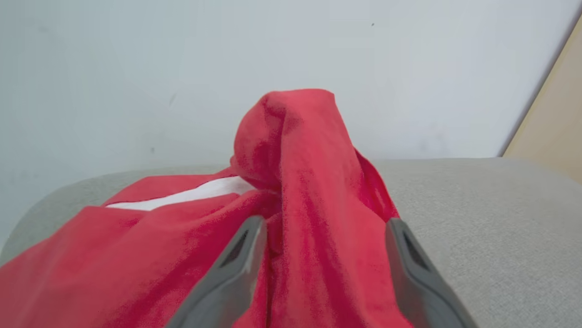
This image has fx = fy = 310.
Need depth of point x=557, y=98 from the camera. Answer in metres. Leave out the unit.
0.875
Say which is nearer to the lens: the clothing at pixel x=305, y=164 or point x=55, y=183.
clothing at pixel x=305, y=164
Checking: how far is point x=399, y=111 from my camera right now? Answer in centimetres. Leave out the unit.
77.3
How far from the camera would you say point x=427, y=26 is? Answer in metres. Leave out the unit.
0.689
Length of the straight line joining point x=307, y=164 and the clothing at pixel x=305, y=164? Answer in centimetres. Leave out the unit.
0.1
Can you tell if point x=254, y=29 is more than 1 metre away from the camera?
no
